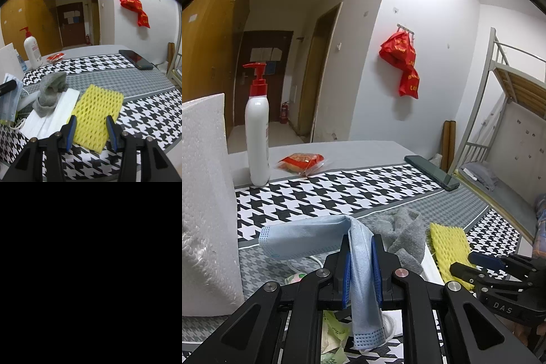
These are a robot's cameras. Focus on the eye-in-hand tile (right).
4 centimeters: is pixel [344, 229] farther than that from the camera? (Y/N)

Y

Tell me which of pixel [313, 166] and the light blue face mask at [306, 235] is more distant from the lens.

Probably pixel [313, 166].

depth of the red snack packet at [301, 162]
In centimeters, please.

Maybe 30.8 centimeters.

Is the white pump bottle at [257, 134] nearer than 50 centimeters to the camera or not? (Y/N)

Y

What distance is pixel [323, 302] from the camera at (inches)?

Close to 2.3 inches.

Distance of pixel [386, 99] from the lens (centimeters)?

Approximately 136.3 centimeters.

